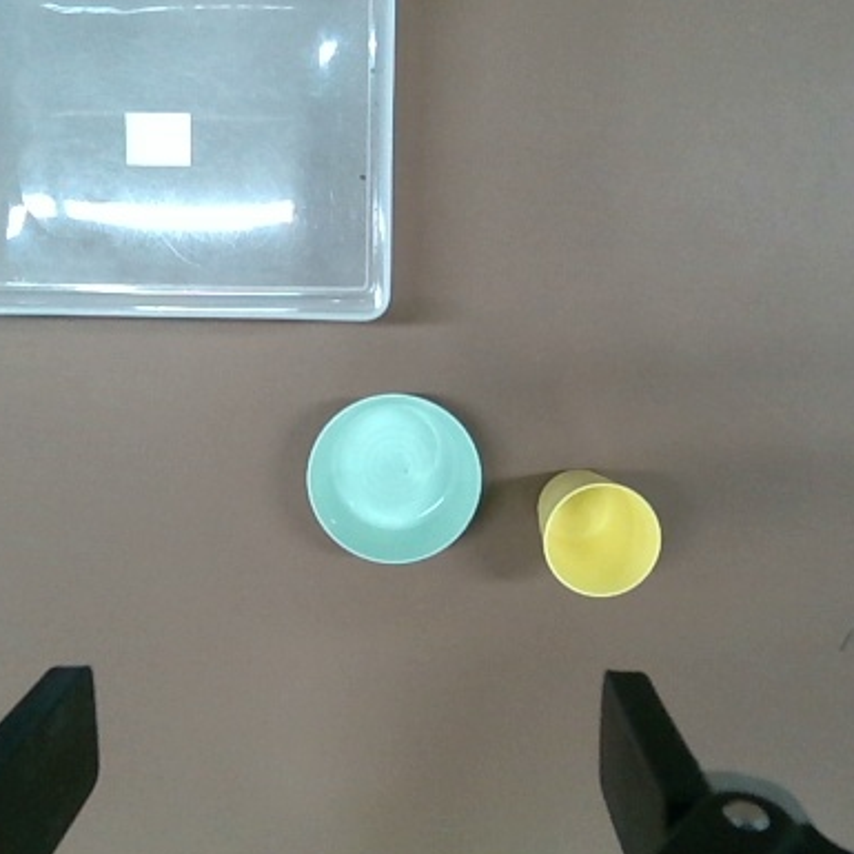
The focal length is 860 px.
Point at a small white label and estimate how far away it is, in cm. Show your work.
Location: (156, 134)
Endpoints: (127, 138), (189, 138)
Apparent size = 189 − 127 = 62 px
Real size ≈ 4.4 cm
Distance = focal length × real size / apparent size = 860 × 4.4 / 62 = 61.0 cm
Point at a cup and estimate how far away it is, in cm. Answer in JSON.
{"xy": [600, 526], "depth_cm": 63.7}
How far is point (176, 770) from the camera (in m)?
0.670
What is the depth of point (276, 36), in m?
0.590
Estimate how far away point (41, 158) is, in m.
0.601
